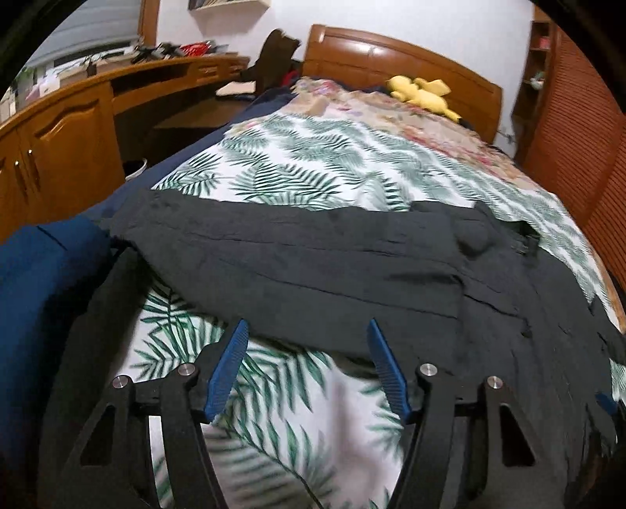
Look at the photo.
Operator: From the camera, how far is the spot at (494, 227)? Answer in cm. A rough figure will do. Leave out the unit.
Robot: 30
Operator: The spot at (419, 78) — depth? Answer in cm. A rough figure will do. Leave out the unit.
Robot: 105
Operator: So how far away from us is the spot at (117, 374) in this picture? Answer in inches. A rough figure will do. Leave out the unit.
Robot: 5
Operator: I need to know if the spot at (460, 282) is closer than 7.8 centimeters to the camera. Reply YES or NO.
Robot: NO.
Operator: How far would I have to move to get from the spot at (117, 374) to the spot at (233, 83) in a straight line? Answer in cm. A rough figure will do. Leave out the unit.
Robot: 145
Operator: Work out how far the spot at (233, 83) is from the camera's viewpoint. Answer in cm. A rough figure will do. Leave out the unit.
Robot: 104
